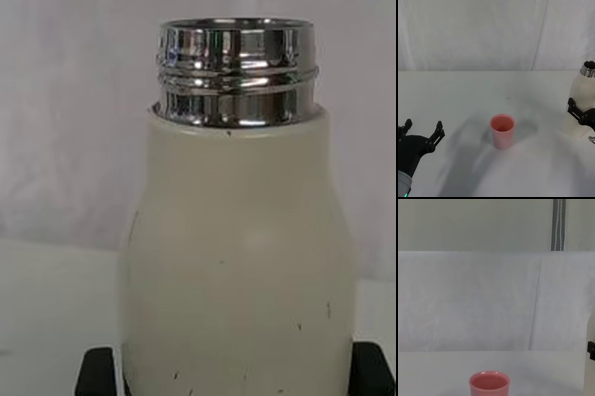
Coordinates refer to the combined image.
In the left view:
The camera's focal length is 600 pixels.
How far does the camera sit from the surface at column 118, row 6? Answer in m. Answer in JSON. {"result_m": 0.527}
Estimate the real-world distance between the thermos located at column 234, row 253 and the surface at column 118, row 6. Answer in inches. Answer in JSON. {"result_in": 17.4}
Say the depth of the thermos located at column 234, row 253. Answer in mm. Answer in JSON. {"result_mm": 135}
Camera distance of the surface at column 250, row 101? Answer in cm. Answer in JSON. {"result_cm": 13.2}
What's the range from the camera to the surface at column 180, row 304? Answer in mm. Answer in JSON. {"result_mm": 140}
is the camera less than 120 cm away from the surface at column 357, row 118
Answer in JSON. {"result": true}
